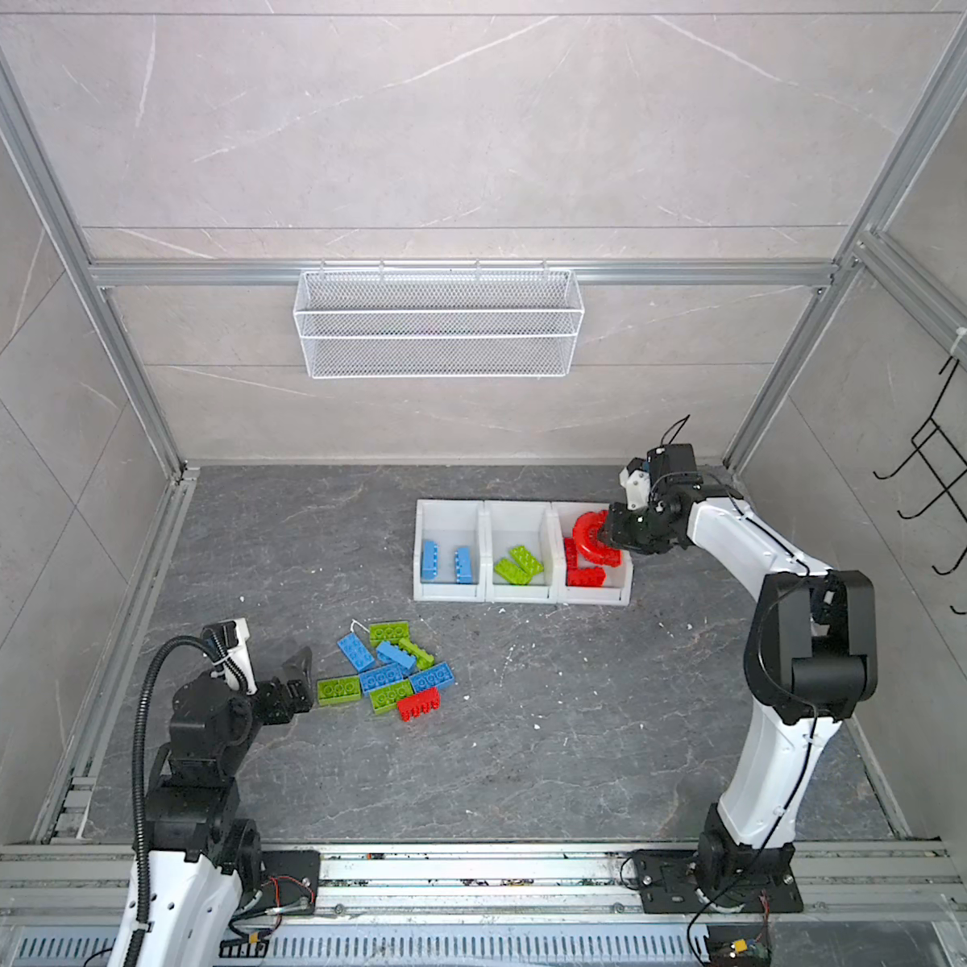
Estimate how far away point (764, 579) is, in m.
0.55
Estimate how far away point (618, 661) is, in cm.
95.3
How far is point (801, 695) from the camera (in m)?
0.54
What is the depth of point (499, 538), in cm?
111.2
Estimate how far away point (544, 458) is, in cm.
127.4
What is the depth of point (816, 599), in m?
0.57
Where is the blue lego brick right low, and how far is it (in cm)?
(464, 566), 103.1 cm
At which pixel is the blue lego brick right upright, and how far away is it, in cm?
(430, 549), 105.1 cm
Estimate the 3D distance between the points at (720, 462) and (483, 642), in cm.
69.9
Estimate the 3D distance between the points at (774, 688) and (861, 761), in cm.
54.3
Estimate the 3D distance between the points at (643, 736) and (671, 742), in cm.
4.0
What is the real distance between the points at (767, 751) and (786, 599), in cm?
17.4
